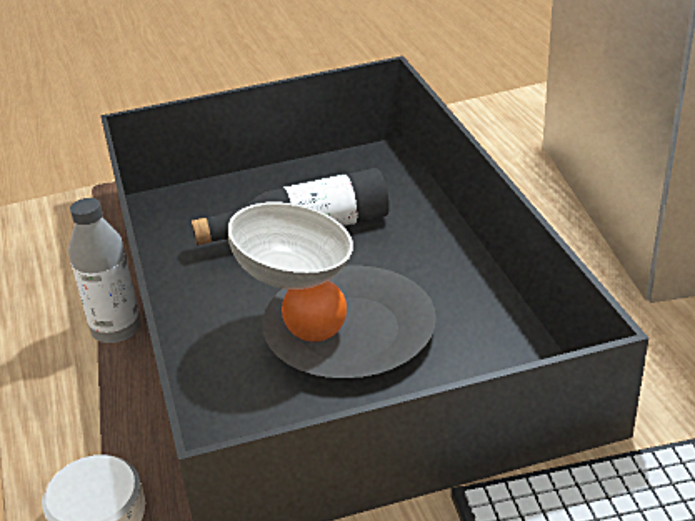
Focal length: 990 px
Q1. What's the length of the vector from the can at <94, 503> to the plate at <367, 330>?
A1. about 33.9 cm

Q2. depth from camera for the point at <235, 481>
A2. about 78.8 cm

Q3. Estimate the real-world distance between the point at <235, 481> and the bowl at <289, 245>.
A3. about 31.6 cm

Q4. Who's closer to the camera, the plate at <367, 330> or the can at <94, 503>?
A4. the can

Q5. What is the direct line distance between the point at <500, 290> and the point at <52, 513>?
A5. about 52.2 cm

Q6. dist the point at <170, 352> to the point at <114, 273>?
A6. about 10.2 cm

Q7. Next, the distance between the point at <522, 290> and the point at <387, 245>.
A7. about 17.7 cm

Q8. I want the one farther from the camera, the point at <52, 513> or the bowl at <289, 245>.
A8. the bowl at <289, 245>

